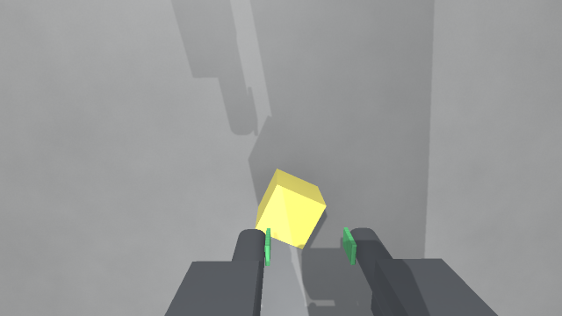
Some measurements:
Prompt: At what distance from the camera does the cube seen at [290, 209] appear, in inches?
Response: 5.4

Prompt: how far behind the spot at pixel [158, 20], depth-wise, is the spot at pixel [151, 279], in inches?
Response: 1.6

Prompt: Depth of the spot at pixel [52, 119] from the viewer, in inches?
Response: 6.0

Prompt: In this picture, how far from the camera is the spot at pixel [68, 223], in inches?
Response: 6.6

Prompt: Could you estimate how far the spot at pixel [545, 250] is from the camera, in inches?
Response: 7.2

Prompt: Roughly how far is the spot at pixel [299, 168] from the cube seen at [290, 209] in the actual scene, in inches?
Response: 1.3

